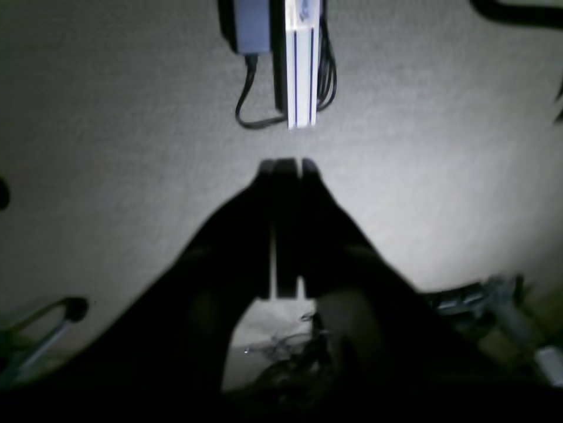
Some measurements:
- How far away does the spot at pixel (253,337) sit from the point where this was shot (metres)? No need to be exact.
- 1.24 m.
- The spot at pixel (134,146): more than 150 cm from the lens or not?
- No.
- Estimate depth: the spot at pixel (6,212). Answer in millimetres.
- 774 mm.
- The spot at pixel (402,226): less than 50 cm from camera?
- No.
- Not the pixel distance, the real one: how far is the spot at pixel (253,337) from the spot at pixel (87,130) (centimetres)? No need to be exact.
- 92 cm.
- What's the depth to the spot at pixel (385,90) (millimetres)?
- 694 mm.
